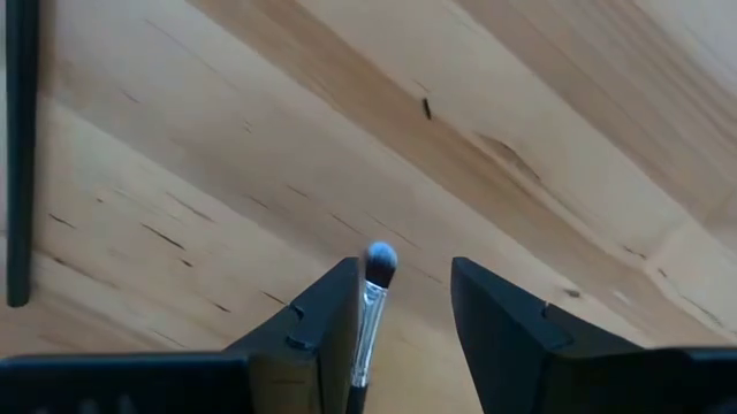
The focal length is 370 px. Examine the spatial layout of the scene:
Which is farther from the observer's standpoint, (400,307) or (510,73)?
(400,307)

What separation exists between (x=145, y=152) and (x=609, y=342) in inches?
4.84

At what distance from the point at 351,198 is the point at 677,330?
0.14 m

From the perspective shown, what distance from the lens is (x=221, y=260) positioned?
0.399 feet

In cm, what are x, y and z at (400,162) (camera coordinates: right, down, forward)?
(0.8, -1.4, 11.7)

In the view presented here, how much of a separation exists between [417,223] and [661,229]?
0.09m

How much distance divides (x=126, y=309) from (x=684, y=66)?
19.6cm

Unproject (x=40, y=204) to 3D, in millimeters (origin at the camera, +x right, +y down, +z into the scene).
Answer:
(-101, -1, 111)

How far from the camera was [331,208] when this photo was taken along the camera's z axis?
119 millimetres

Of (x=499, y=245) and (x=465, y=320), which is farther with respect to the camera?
(x=499, y=245)

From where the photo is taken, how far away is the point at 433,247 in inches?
5.00

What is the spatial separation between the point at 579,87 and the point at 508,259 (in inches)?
2.35

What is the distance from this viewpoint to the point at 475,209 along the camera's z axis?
0.407 ft

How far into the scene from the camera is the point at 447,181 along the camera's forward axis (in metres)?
0.12

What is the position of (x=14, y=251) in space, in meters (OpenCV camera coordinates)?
(-0.111, 0.013, 0.114)

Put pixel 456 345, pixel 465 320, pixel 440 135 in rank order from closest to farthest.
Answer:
1. pixel 465 320
2. pixel 440 135
3. pixel 456 345

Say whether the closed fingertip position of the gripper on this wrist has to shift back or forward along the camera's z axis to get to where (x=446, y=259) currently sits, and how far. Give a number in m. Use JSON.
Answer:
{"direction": "forward", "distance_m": 0.019}

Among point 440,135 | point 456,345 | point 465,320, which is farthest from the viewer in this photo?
point 456,345

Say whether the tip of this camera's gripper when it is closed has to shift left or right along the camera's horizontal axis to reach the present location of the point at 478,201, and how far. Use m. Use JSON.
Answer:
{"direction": "right", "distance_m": 0.023}

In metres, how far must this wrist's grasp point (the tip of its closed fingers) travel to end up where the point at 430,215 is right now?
0.02

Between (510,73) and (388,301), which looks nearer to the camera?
(510,73)

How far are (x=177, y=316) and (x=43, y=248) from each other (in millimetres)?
45

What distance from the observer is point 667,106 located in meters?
0.12

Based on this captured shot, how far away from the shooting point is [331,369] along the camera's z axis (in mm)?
67

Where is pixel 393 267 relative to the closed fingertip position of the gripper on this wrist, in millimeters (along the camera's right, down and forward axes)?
(-5, 2, 19)

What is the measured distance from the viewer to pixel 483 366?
0.08 metres

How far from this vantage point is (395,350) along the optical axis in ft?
0.46
